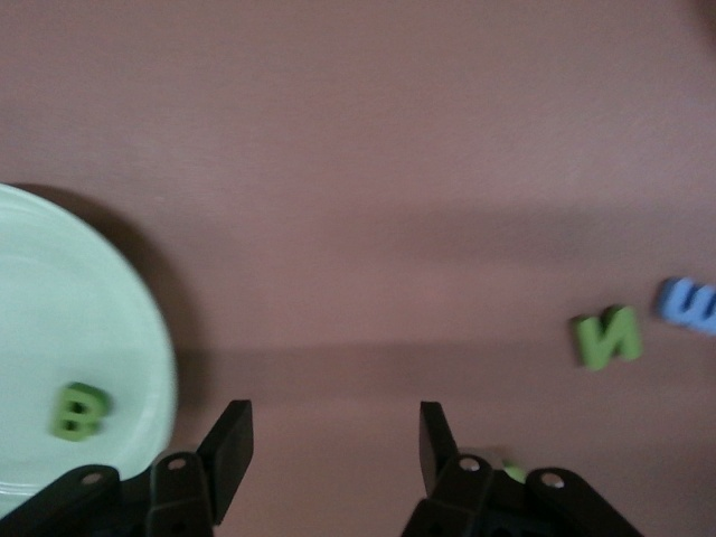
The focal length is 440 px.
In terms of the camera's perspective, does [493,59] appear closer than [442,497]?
No

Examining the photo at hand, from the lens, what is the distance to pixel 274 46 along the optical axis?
221mm

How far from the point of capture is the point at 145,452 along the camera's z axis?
237 mm

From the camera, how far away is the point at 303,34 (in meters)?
0.220

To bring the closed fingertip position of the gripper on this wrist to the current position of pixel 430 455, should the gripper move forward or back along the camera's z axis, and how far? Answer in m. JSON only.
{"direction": "back", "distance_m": 0.035}

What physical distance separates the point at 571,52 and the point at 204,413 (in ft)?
0.930

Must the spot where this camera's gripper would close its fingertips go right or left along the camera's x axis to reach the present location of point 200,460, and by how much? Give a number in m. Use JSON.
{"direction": "left", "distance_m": 0.033}

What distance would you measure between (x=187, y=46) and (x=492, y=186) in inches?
6.90

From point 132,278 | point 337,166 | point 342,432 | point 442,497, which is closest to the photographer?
point 442,497

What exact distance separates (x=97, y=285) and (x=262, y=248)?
91mm

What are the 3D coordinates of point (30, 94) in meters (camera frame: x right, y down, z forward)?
(-0.170, -0.092, 0.222)

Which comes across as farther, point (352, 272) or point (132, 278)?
point (352, 272)

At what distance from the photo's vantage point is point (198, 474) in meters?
0.108

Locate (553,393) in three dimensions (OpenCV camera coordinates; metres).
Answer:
(0.114, 0.071, 0.256)

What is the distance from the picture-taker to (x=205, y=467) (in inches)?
4.63

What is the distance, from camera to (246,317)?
0.243 meters

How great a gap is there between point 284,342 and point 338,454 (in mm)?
76

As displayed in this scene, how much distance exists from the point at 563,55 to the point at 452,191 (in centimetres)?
9.0

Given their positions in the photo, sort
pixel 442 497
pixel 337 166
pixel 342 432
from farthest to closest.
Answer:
1. pixel 342 432
2. pixel 337 166
3. pixel 442 497

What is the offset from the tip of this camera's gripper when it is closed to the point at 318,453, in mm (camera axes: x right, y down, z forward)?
(-16, 46, 94)

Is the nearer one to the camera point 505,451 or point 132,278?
point 132,278

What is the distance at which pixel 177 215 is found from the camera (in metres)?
0.233

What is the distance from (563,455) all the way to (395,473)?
10.4 centimetres

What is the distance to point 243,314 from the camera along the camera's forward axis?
243 mm

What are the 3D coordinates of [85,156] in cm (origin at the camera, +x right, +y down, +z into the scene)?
(-14.6, -6.2, 22.7)

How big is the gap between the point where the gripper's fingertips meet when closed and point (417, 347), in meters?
0.097

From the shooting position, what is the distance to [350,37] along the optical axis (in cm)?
22.1
